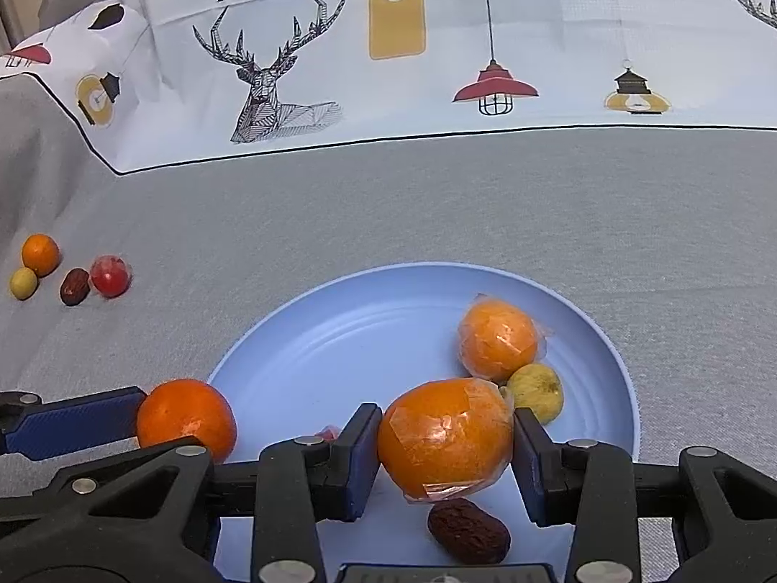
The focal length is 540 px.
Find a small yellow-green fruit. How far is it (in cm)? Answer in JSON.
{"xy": [535, 391], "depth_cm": 22.8}
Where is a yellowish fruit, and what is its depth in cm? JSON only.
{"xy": [22, 283], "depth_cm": 36.1}
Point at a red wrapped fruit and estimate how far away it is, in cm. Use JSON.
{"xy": [111, 276], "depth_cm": 34.4}
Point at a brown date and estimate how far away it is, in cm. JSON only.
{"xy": [468, 532], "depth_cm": 18.6}
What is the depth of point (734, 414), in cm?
22.8
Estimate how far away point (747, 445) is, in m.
0.214
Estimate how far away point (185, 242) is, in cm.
39.5
